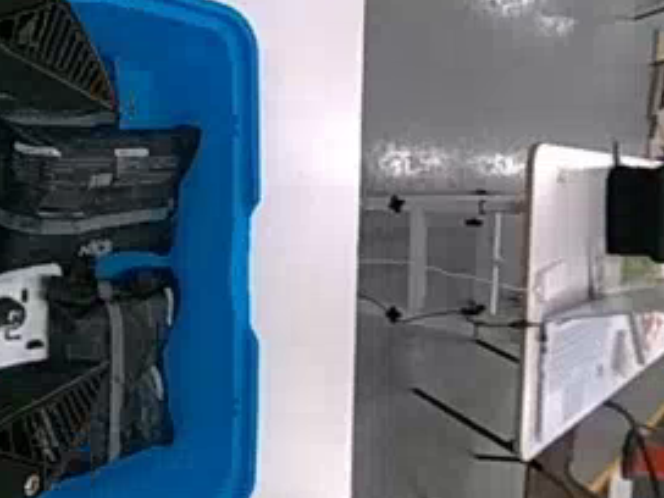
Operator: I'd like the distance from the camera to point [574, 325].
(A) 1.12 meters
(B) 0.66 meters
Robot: (A)
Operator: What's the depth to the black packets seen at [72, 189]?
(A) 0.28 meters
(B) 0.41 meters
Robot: (A)
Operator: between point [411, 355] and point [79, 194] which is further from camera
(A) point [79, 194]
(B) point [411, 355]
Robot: (B)
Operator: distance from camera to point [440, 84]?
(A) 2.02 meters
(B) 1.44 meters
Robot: (A)
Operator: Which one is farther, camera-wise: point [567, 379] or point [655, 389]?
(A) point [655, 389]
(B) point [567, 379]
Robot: (A)
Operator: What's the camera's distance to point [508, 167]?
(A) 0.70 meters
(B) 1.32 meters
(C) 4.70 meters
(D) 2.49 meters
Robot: (D)
